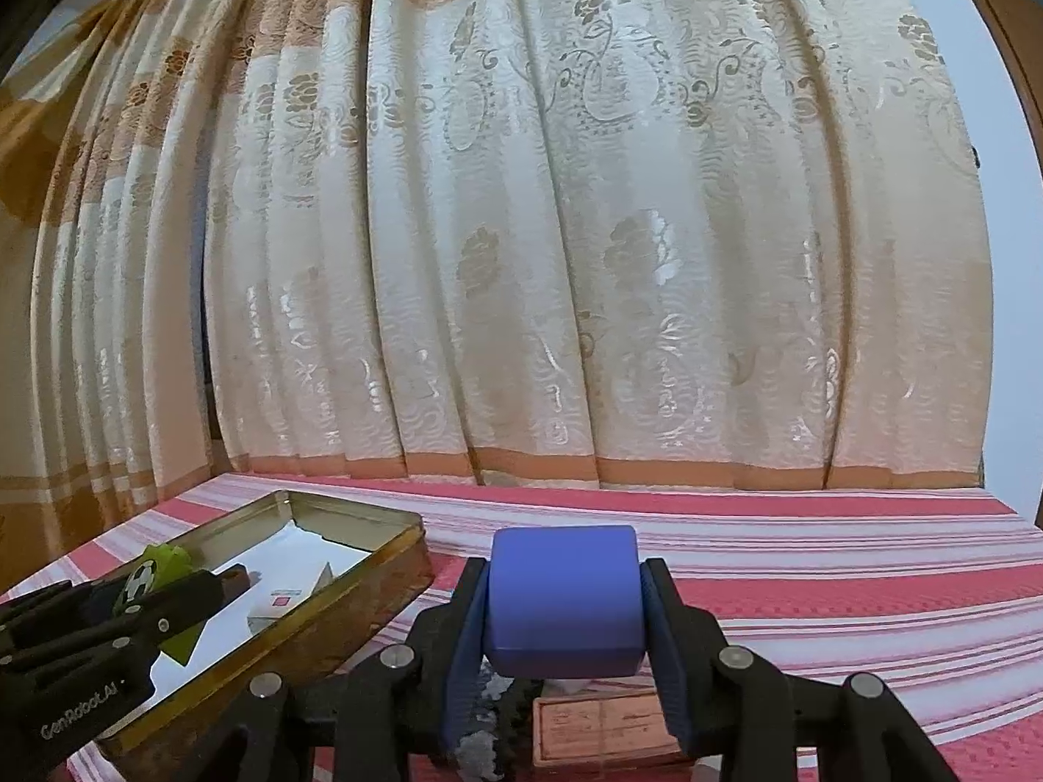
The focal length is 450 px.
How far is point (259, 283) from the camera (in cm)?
50.8
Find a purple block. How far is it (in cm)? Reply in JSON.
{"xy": [563, 589], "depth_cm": 10.7}
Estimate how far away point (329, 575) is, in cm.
28.9
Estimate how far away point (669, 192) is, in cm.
39.6
